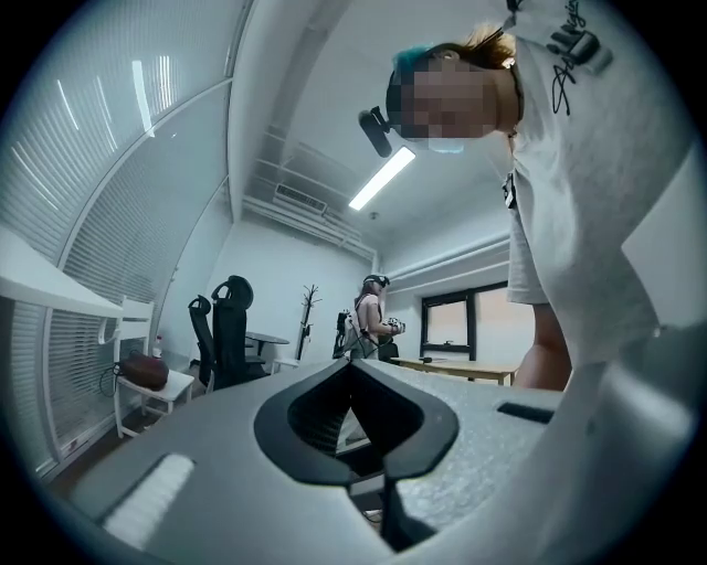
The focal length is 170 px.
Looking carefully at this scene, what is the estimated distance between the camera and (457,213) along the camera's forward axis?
94.78 inches

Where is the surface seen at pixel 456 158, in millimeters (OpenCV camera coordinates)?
(1530, -1700, 1869)

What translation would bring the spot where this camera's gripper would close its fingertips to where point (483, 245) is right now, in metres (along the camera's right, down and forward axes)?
(1.397, -0.366, 1.370)

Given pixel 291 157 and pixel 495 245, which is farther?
pixel 291 157

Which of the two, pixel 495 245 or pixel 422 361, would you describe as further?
pixel 422 361

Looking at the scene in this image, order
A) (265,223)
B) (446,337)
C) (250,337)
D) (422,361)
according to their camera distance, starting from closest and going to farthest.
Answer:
(422,361), (250,337), (446,337), (265,223)

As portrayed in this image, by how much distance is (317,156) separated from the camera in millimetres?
2229

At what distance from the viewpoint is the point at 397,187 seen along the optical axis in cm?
260.7

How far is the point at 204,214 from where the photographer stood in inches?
54.95

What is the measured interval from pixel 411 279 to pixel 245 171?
10.174 feet

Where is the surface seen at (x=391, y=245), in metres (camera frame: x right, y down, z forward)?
(0.943, -0.693, 3.809)

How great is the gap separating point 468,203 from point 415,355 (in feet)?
8.739

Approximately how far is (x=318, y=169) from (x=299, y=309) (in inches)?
99.09

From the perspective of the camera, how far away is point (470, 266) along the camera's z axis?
183.3 cm

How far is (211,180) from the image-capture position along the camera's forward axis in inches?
48.90

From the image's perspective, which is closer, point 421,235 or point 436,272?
point 436,272

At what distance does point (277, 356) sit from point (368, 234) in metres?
3.157

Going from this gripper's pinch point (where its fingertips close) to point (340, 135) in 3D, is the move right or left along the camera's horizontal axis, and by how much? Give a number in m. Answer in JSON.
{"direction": "left", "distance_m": 0.163}

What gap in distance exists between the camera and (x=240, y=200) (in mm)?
2332

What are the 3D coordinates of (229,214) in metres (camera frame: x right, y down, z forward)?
(-1.924, -0.948, 2.169)

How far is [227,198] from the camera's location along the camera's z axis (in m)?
1.826

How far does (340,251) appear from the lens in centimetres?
381.3

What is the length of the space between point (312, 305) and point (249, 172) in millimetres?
2557

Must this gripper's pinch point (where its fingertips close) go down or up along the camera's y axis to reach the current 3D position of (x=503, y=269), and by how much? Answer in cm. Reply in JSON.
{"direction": "up", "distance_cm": 11.3}

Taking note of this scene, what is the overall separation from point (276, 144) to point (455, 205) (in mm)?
3166

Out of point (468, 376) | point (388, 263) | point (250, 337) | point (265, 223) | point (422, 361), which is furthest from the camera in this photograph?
point (388, 263)

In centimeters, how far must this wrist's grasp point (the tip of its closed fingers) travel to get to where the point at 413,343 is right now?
290.2
